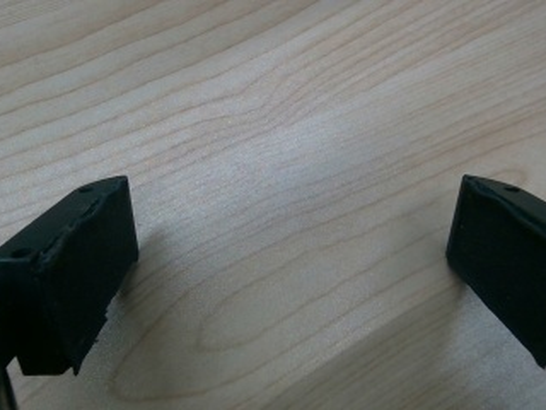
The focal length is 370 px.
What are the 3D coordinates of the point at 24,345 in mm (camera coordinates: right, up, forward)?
(-42, -24, 62)

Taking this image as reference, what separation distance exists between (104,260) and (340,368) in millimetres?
60

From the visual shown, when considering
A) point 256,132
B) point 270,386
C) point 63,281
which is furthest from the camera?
point 256,132

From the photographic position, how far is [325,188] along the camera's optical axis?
109 millimetres

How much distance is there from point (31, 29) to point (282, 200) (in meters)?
0.109

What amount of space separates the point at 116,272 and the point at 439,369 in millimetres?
80

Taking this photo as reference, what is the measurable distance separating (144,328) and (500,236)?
8.5cm

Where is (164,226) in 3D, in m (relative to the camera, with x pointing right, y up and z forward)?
(-0.030, -0.006, 0.104)

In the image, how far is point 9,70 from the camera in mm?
122

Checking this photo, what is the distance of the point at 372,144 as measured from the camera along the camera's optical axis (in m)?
0.115

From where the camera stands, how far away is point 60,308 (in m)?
0.062

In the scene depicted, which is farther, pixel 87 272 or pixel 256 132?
pixel 256 132

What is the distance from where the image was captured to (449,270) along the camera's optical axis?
0.330ft

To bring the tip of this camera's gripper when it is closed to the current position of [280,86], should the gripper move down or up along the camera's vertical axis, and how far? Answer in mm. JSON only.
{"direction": "up", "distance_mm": 41}

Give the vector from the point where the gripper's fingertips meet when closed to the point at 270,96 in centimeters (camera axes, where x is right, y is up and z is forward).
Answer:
(-0.9, 3.7, 0.9)

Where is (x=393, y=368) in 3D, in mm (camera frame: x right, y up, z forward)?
(29, -40, 91)

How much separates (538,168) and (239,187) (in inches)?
3.60

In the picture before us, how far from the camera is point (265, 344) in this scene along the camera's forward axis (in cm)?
9.3

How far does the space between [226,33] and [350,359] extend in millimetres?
113

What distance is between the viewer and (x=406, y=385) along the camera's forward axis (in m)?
0.089

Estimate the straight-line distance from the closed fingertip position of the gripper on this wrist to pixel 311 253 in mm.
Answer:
15

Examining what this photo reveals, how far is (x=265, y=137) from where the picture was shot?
4.54 inches

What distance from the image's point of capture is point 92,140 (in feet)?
0.370

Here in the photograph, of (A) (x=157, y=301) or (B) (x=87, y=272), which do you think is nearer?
(B) (x=87, y=272)

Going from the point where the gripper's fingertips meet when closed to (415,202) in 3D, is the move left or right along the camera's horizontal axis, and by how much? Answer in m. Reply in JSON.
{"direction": "right", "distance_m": 0.033}

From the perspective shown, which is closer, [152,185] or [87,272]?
[87,272]

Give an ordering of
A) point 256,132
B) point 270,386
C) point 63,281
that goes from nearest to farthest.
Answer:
point 63,281
point 270,386
point 256,132
